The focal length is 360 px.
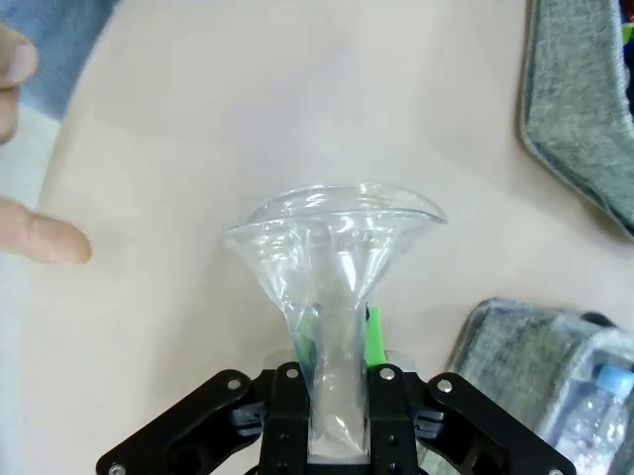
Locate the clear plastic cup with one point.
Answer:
(332, 257)

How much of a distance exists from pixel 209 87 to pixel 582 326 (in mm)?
218

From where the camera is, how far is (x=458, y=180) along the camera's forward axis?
7.46 inches

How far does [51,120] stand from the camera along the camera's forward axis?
154 millimetres

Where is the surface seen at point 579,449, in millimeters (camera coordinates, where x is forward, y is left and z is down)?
(186, -195, 157)

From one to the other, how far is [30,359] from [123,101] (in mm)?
165

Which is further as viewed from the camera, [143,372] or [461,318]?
[461,318]

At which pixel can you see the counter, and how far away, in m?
(199, 148), 0.169 m

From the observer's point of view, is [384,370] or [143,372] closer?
[384,370]

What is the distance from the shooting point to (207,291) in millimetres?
175

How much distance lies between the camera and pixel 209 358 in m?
0.177

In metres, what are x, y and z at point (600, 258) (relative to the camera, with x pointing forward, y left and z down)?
(0.211, -0.210, 0.012)

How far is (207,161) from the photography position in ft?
0.558

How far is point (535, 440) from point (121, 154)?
208 mm

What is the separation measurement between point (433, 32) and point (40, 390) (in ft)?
1.078

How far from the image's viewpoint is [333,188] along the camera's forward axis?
0.577 feet

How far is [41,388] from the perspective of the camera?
6.39 inches

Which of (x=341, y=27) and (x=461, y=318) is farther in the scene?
(x=461, y=318)

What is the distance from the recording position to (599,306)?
8.44 inches
